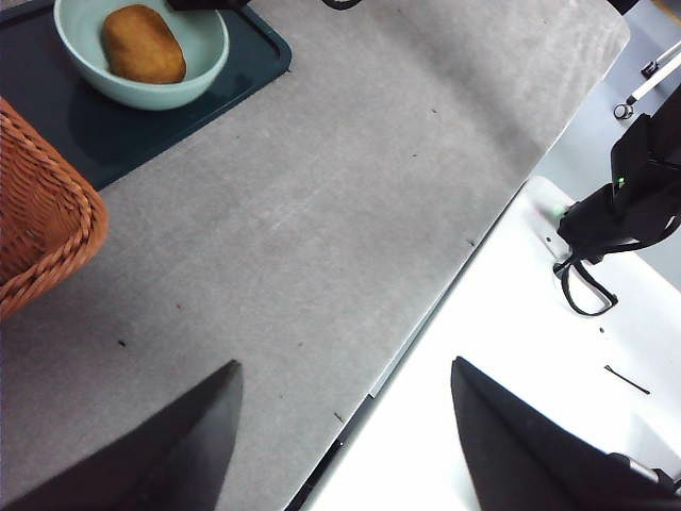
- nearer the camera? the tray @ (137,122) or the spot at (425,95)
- The tray @ (137,122)
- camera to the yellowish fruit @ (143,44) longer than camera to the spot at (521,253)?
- No
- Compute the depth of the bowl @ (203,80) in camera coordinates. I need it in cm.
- Approximately 36.7 cm
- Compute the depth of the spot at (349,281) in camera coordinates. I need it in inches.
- Approximately 16.1 in
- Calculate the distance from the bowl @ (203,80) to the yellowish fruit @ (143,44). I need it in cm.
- Approximately 5.4 cm
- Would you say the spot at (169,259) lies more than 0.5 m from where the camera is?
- No
